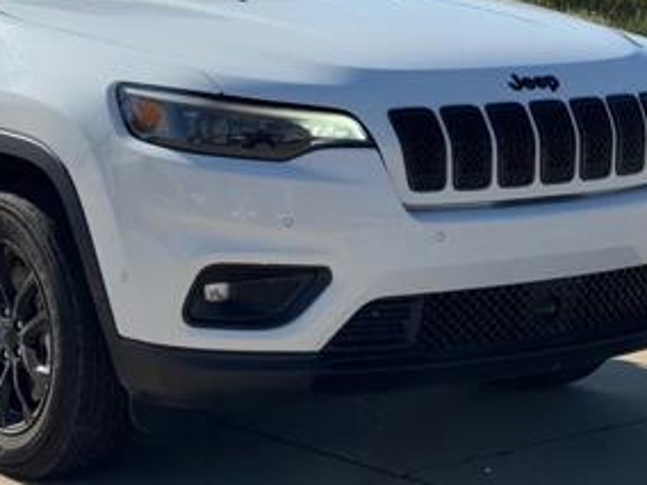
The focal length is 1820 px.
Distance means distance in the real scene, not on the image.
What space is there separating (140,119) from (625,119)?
134 cm

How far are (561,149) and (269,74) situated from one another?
0.81m

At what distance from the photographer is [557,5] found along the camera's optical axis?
72.1 feet

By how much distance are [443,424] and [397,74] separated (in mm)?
1562

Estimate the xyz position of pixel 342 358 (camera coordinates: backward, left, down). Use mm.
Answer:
(-4539, -47, 287)

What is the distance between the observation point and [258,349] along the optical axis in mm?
4510

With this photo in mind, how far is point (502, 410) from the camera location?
5.96 metres

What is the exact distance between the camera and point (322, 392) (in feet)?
14.9

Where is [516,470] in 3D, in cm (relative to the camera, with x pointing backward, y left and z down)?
(-531, -55, 65)

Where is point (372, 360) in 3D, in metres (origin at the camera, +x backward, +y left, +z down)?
(-4.56, -0.12, 0.29)

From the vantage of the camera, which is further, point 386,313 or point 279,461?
point 279,461

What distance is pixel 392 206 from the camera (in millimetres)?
4460

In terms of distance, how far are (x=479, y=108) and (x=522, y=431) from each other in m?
1.44

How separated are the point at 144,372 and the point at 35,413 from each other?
1.76 feet

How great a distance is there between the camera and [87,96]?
4623 mm

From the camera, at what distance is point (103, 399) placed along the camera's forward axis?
484 centimetres

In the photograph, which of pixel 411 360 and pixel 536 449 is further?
pixel 536 449

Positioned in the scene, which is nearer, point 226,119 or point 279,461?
point 226,119

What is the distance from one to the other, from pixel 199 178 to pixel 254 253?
23 cm

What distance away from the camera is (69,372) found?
4750mm

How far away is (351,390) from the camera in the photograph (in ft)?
14.9
